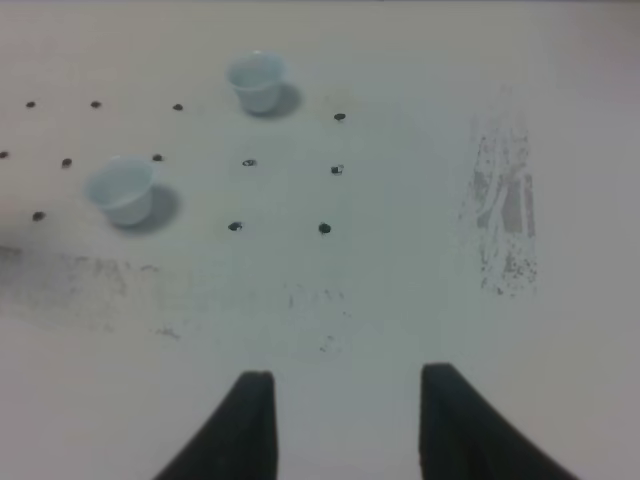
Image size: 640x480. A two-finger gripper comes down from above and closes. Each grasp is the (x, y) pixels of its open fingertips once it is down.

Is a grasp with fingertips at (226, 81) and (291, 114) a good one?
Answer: Yes

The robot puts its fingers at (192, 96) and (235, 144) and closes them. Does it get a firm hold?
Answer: No

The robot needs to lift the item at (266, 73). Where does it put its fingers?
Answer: [[220, 103], [301, 88]]

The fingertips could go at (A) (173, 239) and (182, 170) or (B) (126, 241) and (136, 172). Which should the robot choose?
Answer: B

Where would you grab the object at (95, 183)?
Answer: [[84, 224], [175, 186]]

